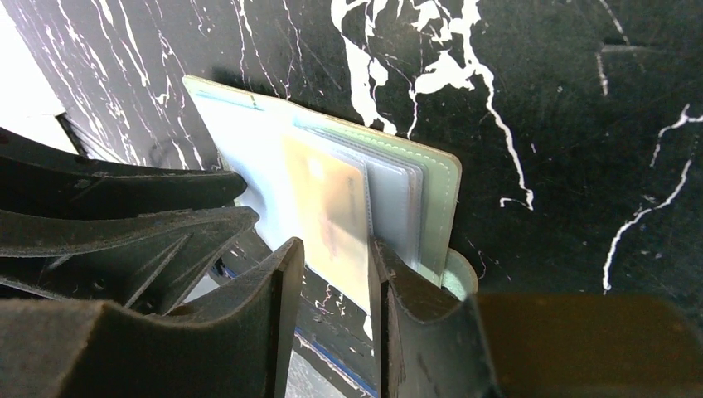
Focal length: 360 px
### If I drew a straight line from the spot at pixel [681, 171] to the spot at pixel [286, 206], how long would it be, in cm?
16.6

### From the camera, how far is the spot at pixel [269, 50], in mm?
149

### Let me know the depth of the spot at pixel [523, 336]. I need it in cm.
3.1

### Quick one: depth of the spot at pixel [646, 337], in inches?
1.2

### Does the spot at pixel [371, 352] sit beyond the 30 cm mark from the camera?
No

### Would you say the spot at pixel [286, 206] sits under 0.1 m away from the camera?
No

